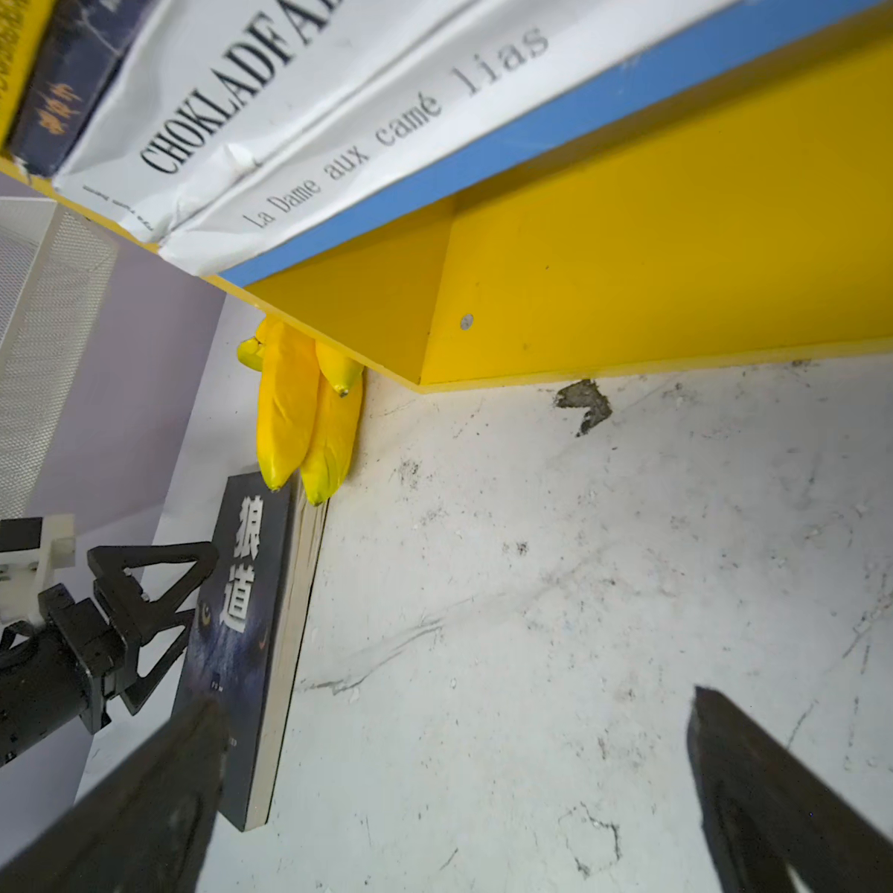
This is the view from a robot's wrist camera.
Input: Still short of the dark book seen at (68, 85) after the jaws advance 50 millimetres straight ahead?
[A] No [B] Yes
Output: [B]
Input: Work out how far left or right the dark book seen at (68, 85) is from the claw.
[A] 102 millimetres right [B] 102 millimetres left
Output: [B]
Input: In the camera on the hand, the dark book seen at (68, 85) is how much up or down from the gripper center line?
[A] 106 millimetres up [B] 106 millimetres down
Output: [A]
